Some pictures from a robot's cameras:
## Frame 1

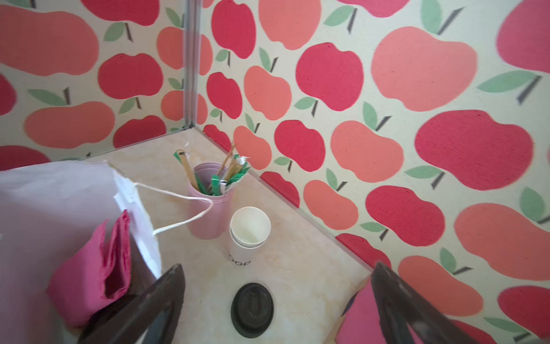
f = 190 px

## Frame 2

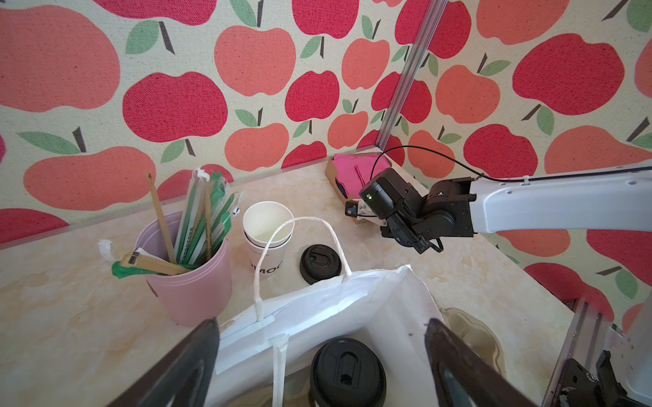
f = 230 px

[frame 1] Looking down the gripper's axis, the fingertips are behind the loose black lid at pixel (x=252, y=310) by 16 cm.
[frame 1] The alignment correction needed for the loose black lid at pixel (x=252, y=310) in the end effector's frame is 5 cm to the left and 34 cm down.
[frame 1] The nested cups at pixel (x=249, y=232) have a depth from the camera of 44 cm.
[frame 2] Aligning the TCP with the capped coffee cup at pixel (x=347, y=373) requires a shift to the right.
